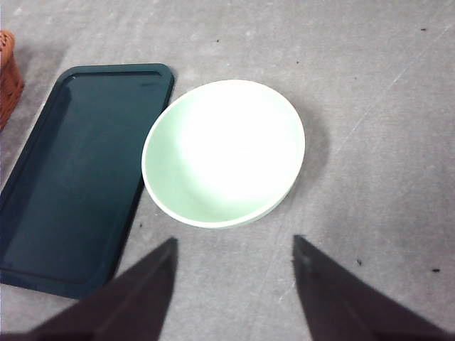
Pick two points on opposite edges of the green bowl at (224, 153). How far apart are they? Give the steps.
Real size ≈ 13.9 cm
Edge pixels: (142, 172), (304, 135)
Apparent size = √((304 − 142)² + (172 − 135)²) = 166 px
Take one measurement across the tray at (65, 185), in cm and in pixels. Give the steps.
Real size ≈ 26.8 cm
Edge pixels: (41, 291), (109, 65)
Apparent size = √((109 − 41)² + (291 − 65)²) = 236 px
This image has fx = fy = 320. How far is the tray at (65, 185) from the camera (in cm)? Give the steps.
Distance from the camera = focal length × real size ÷ apparent size = 320 × 26.8 ÷ 236 = 36.3 cm
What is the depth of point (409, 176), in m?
0.273
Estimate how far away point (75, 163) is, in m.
0.353
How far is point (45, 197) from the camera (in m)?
0.340
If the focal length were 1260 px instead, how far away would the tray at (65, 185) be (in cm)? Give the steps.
Distance from the camera = focal length × real size ÷ apparent size = 1260 × 26.8 ÷ 236 = 143.1 cm
